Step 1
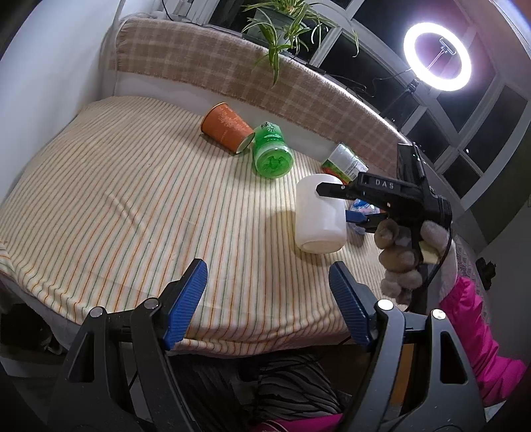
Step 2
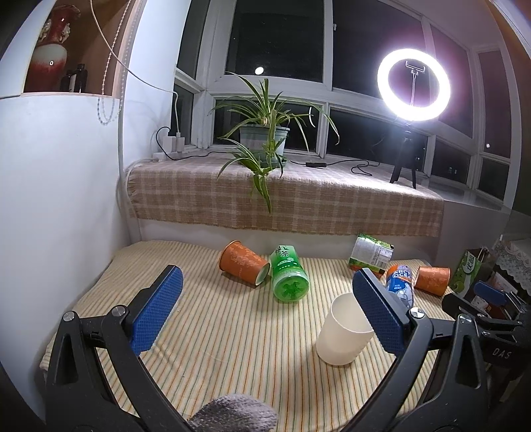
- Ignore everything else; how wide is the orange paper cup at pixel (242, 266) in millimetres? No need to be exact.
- 63 mm
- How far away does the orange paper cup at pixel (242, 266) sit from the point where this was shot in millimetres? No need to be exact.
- 376 mm
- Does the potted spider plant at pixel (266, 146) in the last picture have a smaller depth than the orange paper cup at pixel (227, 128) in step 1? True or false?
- false
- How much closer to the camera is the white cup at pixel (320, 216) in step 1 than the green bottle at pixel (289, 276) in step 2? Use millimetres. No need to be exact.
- 79 mm
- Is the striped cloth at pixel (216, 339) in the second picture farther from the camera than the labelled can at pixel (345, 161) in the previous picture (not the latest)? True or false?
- false
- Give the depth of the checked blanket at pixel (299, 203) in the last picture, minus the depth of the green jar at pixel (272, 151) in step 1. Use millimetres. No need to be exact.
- 145 mm
